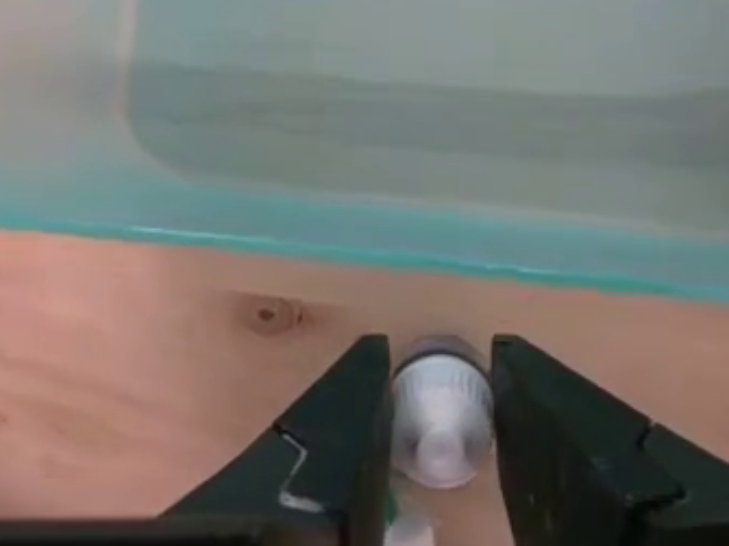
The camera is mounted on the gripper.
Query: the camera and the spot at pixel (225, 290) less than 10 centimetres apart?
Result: No
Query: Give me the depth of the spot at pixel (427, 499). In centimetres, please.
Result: 14
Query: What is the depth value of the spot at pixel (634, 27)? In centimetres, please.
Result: 13
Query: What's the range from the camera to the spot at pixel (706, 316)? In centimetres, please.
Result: 13
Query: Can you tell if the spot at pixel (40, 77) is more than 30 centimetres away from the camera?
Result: No
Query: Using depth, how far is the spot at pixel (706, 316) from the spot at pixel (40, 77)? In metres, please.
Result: 0.14
